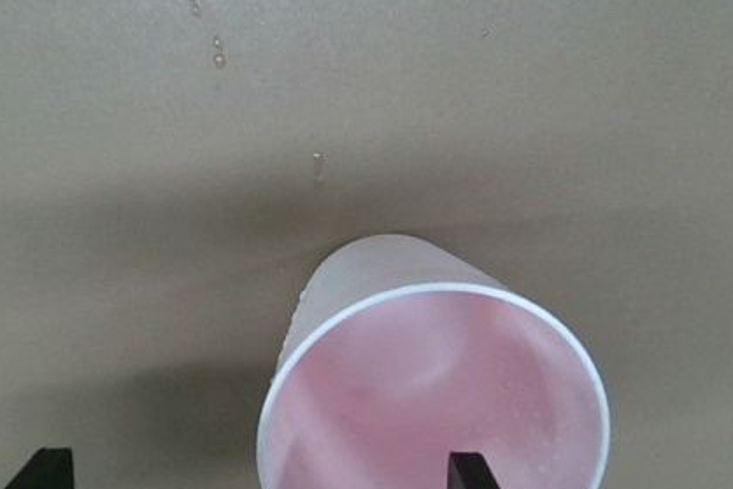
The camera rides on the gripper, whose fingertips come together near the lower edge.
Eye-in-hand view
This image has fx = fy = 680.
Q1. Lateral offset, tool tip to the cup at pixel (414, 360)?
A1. right by 46 mm

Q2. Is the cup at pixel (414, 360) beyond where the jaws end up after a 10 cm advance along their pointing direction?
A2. no

